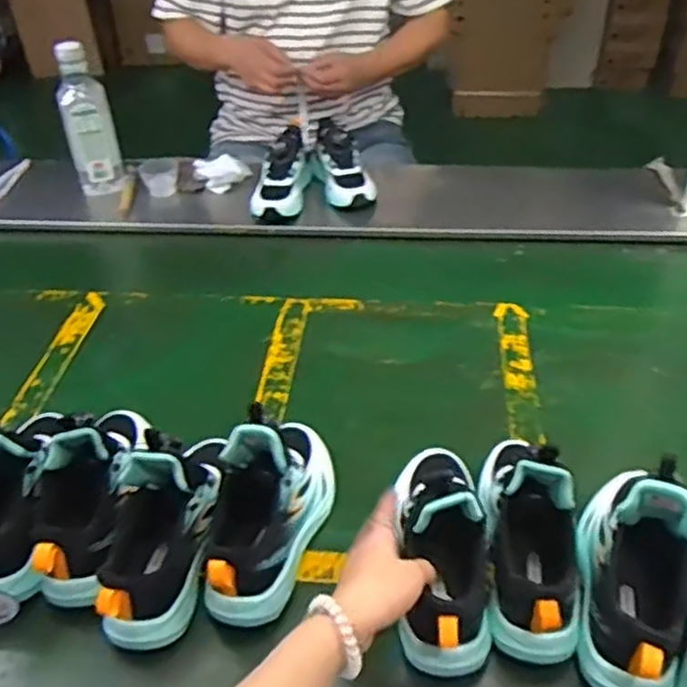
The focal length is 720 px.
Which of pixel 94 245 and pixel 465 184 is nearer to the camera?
pixel 94 245

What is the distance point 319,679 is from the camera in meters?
0.47

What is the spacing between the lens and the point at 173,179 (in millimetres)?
1249

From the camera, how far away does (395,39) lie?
151.5cm

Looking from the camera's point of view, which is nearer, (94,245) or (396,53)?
(94,245)

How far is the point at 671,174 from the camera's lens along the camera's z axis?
3.981 ft

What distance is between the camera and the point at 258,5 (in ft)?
4.82

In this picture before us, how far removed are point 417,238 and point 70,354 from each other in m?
0.56

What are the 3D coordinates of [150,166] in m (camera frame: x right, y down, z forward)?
(-0.334, -0.305, 1.244)

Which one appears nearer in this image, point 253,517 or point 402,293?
point 253,517

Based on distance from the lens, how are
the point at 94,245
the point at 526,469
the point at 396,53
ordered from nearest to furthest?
the point at 526,469
the point at 94,245
the point at 396,53

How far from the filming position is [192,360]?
3.249 feet

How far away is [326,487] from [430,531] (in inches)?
5.69

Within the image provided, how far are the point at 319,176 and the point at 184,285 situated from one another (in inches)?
12.16

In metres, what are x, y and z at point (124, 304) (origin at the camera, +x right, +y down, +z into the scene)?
(-0.305, -0.054, 1.005)

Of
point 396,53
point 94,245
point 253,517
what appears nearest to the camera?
point 253,517

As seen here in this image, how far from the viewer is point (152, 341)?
0.96m

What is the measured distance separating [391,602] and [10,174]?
1095mm

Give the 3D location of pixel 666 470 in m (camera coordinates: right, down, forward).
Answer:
(0.260, 0.103, 0.581)

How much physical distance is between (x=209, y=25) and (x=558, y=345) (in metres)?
1.05

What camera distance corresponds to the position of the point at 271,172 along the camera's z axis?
45.60 inches

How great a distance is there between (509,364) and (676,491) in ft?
1.15

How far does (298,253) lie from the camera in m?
1.21
